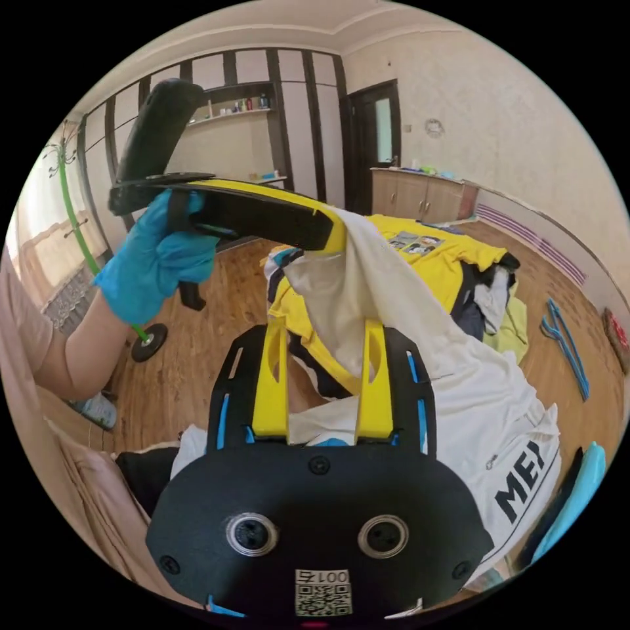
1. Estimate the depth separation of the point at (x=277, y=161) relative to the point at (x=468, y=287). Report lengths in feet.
6
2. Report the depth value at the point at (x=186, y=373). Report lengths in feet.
4
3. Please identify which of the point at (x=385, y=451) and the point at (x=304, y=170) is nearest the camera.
point at (x=385, y=451)
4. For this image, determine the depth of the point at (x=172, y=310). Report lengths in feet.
5
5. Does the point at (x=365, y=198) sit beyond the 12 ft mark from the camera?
no
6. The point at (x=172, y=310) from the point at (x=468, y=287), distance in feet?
8
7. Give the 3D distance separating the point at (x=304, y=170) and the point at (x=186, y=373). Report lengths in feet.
10
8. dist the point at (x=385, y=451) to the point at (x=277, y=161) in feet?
11
